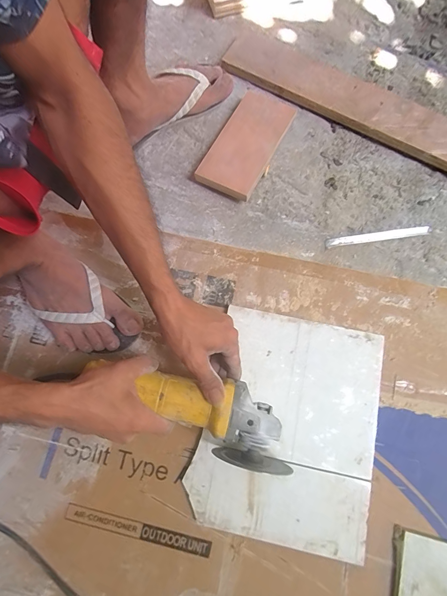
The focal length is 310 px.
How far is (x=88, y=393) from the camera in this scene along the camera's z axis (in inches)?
13.61

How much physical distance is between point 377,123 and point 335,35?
0.843 ft

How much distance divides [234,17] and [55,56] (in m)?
0.568

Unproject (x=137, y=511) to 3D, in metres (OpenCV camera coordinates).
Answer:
(-0.117, 0.290, 0.429)

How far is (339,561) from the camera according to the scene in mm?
408

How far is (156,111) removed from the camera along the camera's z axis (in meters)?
0.514

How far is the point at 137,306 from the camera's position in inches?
19.72

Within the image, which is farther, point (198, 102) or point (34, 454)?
point (198, 102)

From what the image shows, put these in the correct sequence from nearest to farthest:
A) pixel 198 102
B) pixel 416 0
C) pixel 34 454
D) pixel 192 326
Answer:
pixel 192 326 < pixel 34 454 < pixel 198 102 < pixel 416 0

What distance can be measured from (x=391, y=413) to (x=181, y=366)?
31.5 cm

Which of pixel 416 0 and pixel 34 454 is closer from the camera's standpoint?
pixel 34 454

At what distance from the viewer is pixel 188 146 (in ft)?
1.910

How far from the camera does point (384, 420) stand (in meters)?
0.453

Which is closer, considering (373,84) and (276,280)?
(276,280)

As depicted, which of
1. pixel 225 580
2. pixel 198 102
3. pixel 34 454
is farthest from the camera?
pixel 198 102

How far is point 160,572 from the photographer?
16.20 inches

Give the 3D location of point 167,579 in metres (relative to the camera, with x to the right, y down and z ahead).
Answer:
(-0.073, 0.366, 0.409)

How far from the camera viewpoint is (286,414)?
17.42 inches

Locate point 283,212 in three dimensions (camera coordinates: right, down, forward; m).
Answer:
(0.106, -0.152, 0.555)

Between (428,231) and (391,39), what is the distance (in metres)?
0.451

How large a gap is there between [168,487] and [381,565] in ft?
0.962

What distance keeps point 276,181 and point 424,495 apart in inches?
20.72

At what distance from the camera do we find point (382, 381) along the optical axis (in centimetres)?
46.3
